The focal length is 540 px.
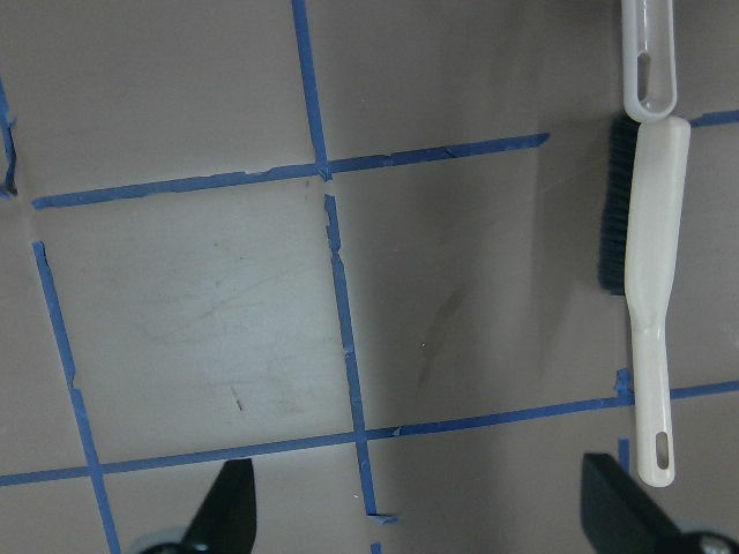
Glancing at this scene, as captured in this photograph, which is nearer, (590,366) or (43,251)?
(43,251)

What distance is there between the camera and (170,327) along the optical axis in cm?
45.5

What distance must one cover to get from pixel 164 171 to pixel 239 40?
0.117 m

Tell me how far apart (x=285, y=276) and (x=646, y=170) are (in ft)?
0.948

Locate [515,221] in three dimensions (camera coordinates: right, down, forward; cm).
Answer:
(11.9, -4.9, 44.7)

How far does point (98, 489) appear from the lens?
0.483m

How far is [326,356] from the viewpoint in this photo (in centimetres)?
46.6

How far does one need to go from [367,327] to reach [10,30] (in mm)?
358

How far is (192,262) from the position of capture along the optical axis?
0.444 m

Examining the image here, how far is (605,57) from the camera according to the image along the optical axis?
1.383ft

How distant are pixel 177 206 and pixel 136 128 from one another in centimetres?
6.6

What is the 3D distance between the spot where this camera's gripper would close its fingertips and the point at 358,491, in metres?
0.363

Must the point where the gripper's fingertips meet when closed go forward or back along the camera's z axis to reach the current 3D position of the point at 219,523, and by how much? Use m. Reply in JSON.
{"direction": "back", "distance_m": 0.047}

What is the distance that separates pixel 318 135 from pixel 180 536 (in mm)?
384

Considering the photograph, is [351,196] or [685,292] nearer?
[351,196]

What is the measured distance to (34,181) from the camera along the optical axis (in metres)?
0.425

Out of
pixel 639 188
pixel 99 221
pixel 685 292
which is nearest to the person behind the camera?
pixel 639 188

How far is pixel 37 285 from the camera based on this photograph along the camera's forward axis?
1.452ft

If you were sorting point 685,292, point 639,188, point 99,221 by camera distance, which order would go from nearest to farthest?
point 639,188
point 99,221
point 685,292

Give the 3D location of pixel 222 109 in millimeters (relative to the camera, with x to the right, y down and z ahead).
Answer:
(-118, -133, 419)

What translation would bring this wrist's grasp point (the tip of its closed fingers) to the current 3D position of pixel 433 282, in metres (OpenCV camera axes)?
(0.039, -0.055, 0.296)

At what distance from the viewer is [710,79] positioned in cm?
42.8

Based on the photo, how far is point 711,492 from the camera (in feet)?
1.673

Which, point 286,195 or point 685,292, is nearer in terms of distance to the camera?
point 286,195

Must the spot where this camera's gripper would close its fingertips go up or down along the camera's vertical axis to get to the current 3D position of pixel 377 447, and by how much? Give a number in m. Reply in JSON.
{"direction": "down", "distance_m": 0.095}

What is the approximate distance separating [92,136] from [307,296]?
21.0cm

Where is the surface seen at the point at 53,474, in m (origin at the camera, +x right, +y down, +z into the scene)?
(-0.286, 0.176, 0.478)
